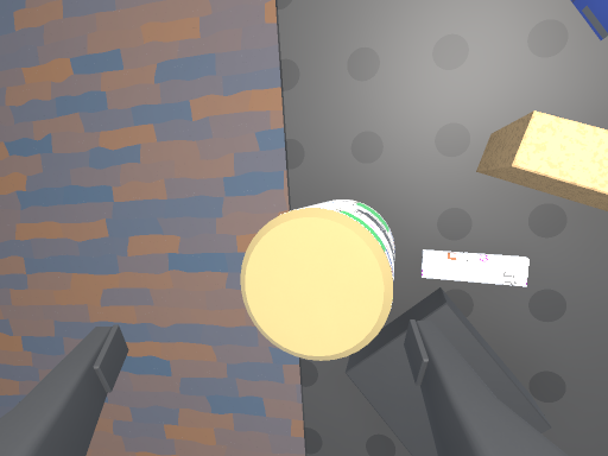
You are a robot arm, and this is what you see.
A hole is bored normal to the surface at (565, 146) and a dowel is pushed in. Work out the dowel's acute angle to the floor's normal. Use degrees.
0°
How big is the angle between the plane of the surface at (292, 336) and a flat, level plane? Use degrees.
0°
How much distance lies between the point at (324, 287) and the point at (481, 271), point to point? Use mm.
133mm
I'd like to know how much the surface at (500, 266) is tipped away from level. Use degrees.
0°
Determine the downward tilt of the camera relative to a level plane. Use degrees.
75°
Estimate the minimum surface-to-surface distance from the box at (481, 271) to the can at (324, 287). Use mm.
19mm
